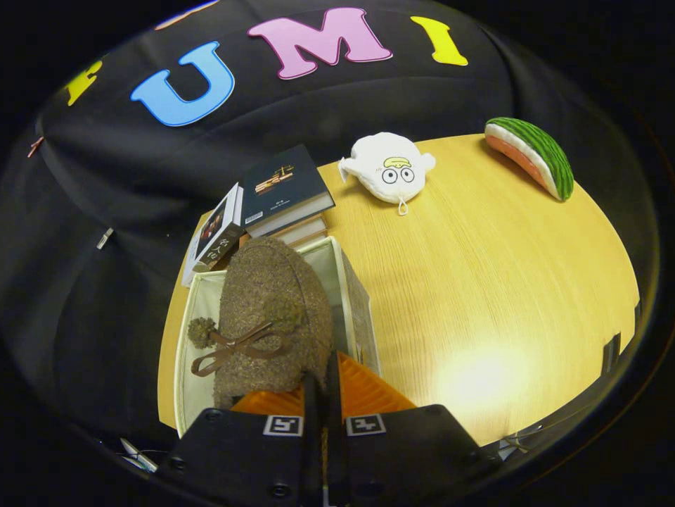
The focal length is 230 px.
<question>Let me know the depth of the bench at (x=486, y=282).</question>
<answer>Maybe 30.6 centimetres.</answer>
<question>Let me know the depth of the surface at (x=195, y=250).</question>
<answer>Maybe 51.1 centimetres.</answer>
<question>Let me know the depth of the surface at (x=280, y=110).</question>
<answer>Maybe 55.2 centimetres.</answer>
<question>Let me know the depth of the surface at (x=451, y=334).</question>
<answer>Maybe 28.0 centimetres.</answer>
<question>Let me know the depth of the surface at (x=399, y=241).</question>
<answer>Maybe 40.9 centimetres.</answer>
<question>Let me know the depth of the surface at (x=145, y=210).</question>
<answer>Maybe 68.8 centimetres.</answer>
